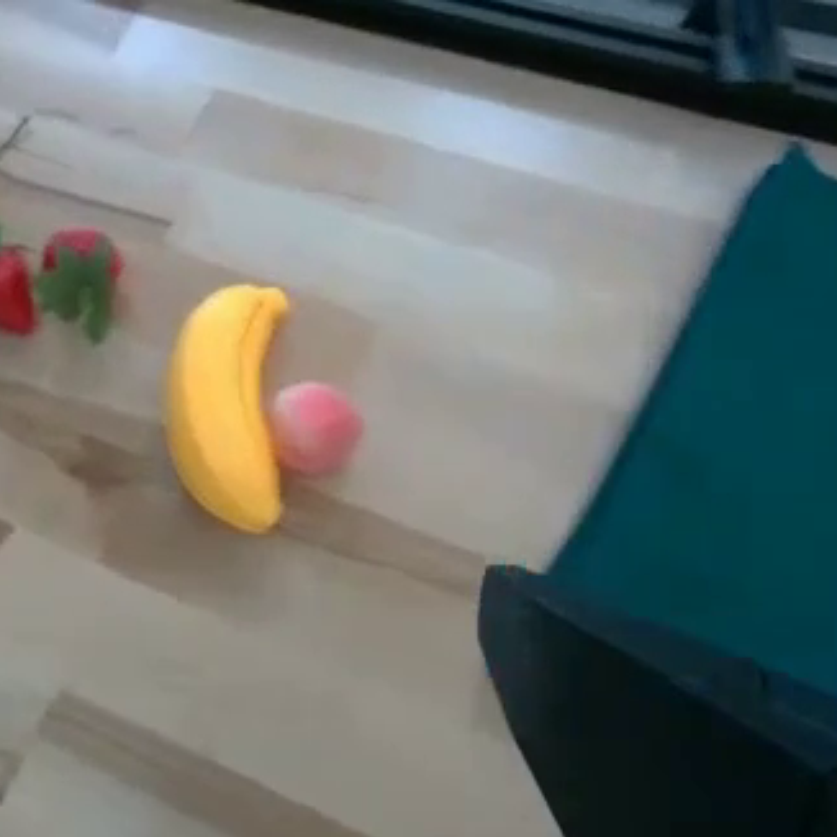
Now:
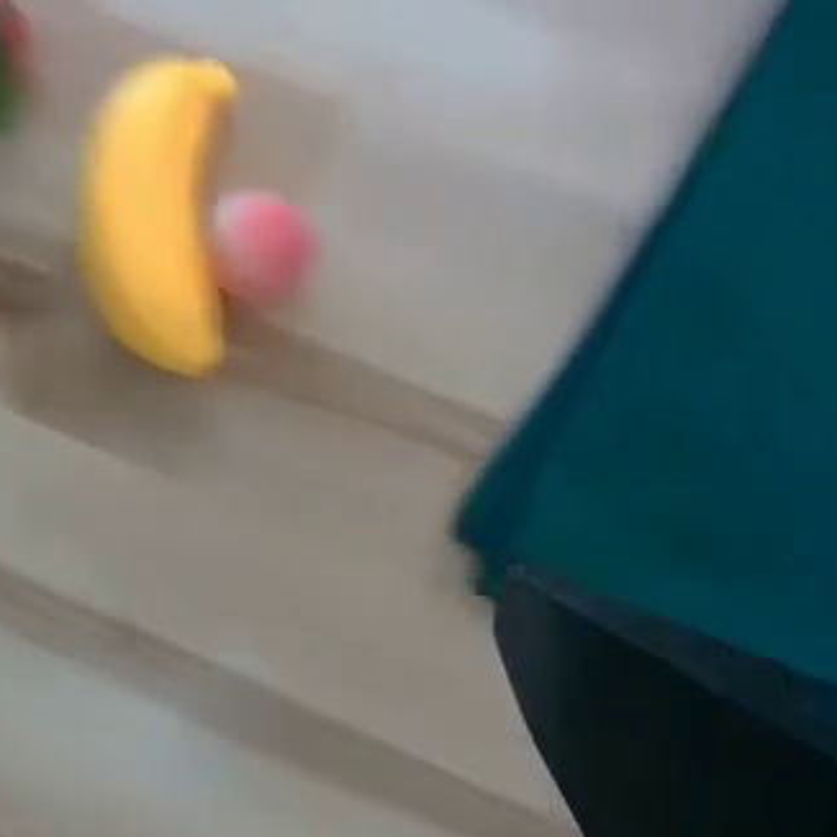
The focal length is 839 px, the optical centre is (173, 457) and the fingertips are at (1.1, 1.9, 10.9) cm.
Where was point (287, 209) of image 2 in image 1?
[336, 398]
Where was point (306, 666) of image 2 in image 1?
[354, 794]
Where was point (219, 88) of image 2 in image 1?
[277, 306]
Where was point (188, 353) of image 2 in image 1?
[254, 512]
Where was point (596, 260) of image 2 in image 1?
[595, 441]
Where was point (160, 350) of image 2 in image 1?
[231, 509]
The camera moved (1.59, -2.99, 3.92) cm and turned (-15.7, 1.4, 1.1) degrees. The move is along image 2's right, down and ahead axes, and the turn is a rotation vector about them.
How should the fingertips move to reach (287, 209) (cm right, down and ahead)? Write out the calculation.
In image 1: (336, 398)
Lens distortion: small
With the camera's turn undone = (336, 398) rotated by (15.7, -1.4, -1.1) degrees = (320, 154)
Shift in y = 154 - 209 = -55 px
Pixels from centre = 154 - 457 = -303 px
Depth = (focal length * move down - pixels from centre * move ahead) / shift = (839 * (-2.99) - (-303) * 3.92) / (-55) = (-2508.61 - (-1187.76)) / (-55) = -1320.85 / (-55) = 24.0 cm
Right of the camera = (x - centre x) * depth / focal length = (287 - 173) * 24.0 / 839 = 3.3 cm
Down from the camera = (y - centre y) * depth / focal length = (209 - 457) * 24.0 / 839 = -7.1 cm
Offset = (right, down, depth) - fingertips = (3.3, -7.1, 24.0) - (1.1, 1.9, 10.9) = (2.2, -9.0, 13.1) cm
Is that point where the fingertips would close? no
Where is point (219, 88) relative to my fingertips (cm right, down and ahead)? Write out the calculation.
In image 1: (277, 306)
Lens distortion: small
With the camera's turn undone = (277, 306) rotated by (15.7, -1.4, -1.1) degrees = (259, 48)
Shift in x = 259 - 219 = 40 px
Pixels from centre = 259 - 173 = 86 px
Depth = (focal length * move right - pixels from centre * move ahead) / shift = (839 * 1.59 - 86 * 3.92) / 40 = (1334.01 - 337.12) / 40 = 996.89 / 40 = 24.9 cm
Right of the camera = (x - centre x) * depth / focal length = (219 - 173) * 24.9 / 839 = 1.4 cm
Down from the camera = (y - centre y) * depth / focal length = (88 - 457) * 24.9 / 839 = -11.0 cm
Offset = (right, down, depth) - fingertips = (1.4, -11.0, 24.9) - (1.1, 1.9, 10.9) = (0.3, -12.9, 14.0) cm
Is that point where the fingertips would close? no
